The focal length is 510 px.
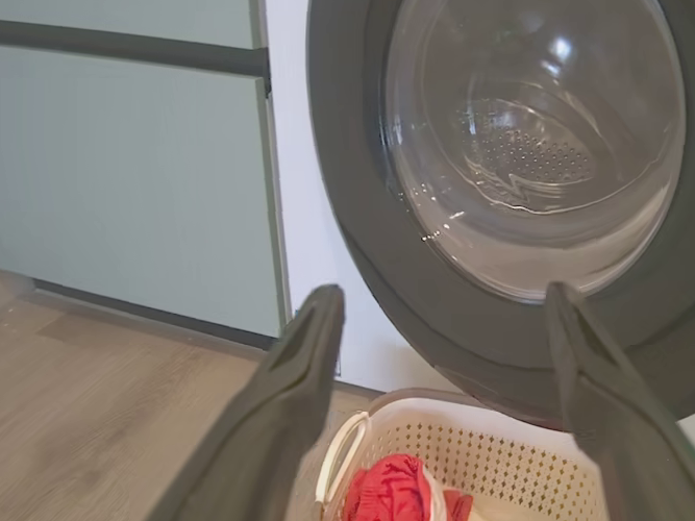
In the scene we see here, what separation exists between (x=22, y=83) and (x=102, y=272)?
0.286m

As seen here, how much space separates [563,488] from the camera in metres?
0.564

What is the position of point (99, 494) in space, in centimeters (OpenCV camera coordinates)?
(-29.5, 28.3, 70.2)

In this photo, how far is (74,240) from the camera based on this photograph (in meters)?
0.862

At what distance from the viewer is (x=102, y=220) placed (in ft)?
2.662

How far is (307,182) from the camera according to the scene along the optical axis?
0.626 metres

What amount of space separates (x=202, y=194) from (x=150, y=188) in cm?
8.0

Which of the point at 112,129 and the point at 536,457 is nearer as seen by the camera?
the point at 536,457

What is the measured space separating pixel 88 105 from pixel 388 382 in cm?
52.9

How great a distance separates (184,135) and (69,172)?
219mm

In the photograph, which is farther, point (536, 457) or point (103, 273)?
point (103, 273)

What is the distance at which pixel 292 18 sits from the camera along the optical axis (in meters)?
0.527

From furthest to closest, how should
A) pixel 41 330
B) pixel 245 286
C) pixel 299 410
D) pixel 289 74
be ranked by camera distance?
pixel 41 330 → pixel 245 286 → pixel 289 74 → pixel 299 410

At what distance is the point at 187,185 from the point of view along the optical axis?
27.90 inches

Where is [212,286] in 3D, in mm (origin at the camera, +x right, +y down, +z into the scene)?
(-187, 35, 793)

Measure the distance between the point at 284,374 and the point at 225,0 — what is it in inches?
21.86

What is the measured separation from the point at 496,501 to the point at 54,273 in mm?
766

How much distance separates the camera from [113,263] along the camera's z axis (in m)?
0.855

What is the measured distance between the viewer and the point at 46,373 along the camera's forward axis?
89.8 centimetres

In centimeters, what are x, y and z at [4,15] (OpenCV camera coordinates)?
(-40.6, -29.5, 68.2)

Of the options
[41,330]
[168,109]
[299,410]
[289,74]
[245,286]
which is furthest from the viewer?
[41,330]

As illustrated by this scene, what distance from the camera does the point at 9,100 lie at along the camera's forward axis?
0.757 m

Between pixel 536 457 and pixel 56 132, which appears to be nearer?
pixel 536 457
